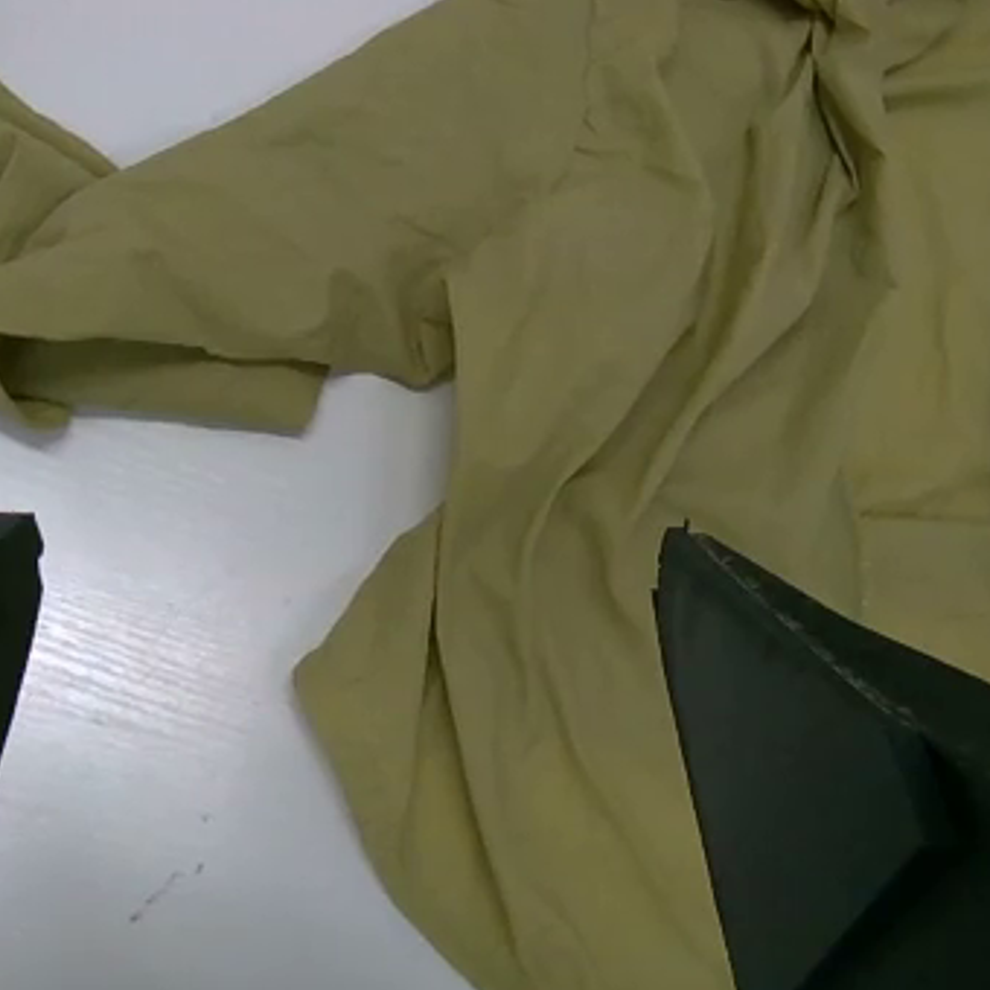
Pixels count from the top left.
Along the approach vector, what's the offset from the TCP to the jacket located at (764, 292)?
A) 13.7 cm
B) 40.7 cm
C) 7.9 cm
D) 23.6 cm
D)
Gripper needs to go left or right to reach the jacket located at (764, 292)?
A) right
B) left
A)
